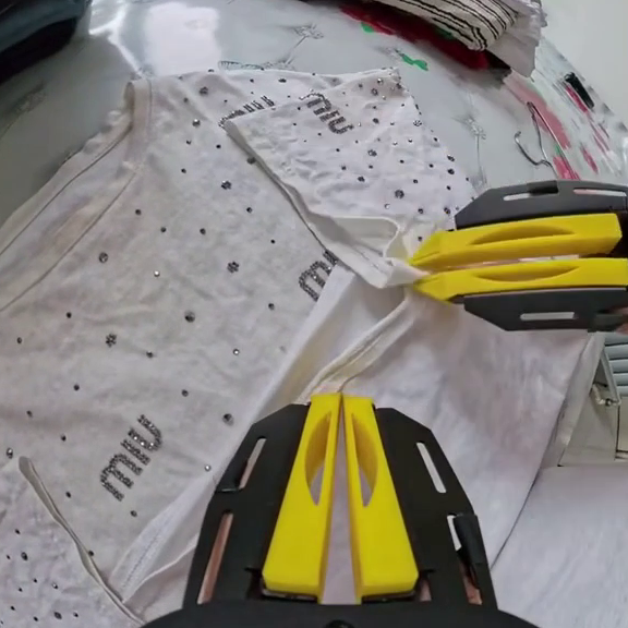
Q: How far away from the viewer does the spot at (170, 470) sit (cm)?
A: 14 cm.
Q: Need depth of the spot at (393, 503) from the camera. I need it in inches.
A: 3 in.
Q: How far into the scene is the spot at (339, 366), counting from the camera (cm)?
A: 18 cm.
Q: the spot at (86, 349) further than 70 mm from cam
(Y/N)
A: Y.
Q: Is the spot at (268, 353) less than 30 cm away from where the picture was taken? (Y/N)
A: Y.
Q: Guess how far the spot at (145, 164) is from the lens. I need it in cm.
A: 19 cm.
